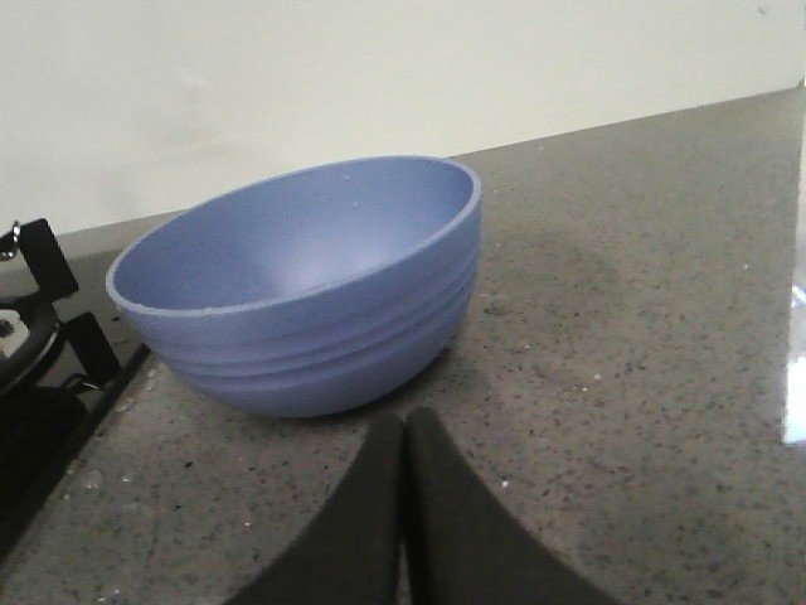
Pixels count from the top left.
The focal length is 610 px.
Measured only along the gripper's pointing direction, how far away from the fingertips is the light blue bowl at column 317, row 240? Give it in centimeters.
21.3 cm

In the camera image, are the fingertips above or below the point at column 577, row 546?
above

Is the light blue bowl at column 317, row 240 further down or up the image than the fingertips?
up

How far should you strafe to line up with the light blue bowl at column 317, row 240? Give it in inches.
1.8 in left

